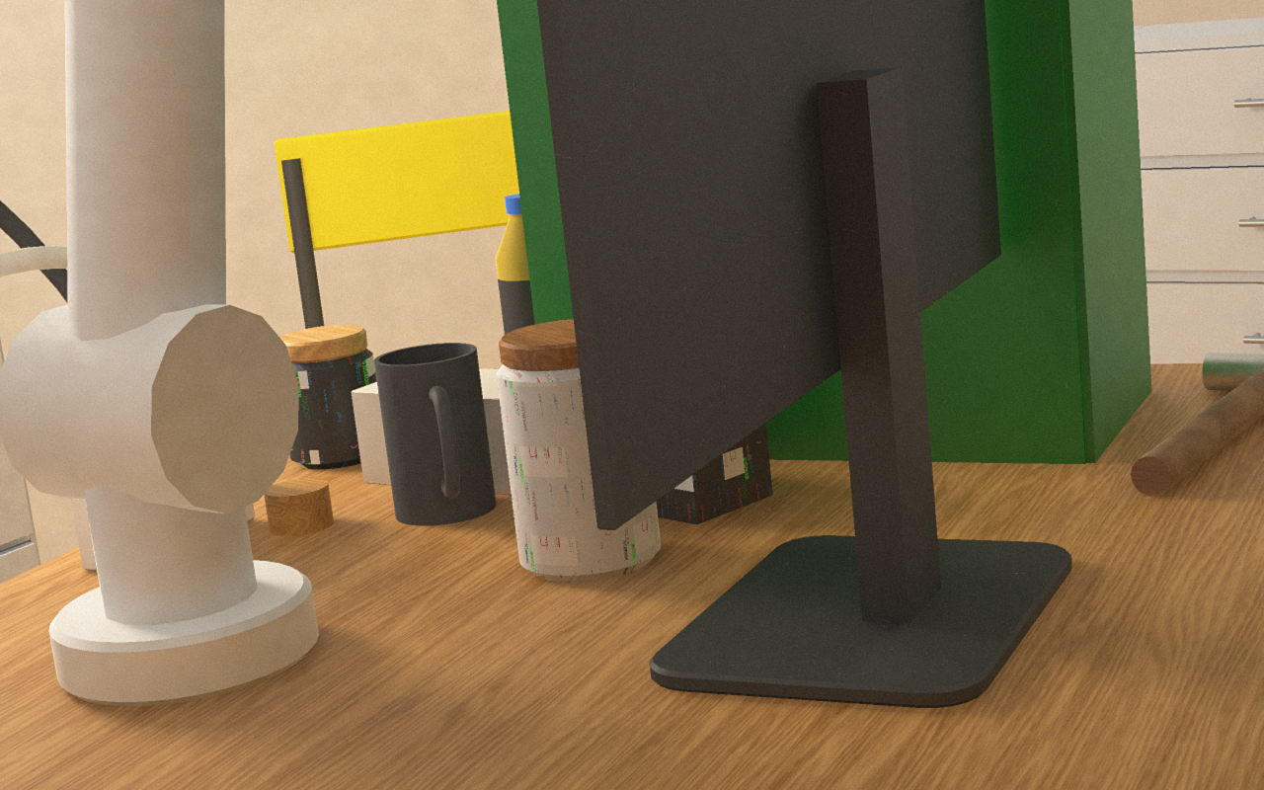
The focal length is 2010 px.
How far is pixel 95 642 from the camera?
1.032 meters

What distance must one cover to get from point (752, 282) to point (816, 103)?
12.0 centimetres

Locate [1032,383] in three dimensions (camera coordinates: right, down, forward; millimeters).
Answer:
(255, -7, 1283)

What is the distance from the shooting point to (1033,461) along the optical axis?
1.296 m

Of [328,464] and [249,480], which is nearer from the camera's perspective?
[249,480]

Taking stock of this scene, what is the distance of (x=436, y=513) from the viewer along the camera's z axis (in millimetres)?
1302

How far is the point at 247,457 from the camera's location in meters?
1.045

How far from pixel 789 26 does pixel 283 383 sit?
1.101ft

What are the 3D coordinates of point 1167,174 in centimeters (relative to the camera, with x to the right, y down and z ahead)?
(77.3, -31.9, 290.5)

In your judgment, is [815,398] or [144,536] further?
[815,398]

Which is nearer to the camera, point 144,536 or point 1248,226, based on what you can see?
point 144,536

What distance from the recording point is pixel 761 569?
3.646ft

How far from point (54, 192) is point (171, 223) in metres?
2.947

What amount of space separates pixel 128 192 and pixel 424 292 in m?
2.989

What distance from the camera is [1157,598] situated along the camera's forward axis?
102.8 cm

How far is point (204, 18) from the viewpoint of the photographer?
3.388 ft

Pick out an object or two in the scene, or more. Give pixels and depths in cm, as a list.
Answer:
- mug [435, 434]: 129.0 cm
- cylinder [298, 507]: 131.1 cm

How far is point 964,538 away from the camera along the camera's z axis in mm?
1159
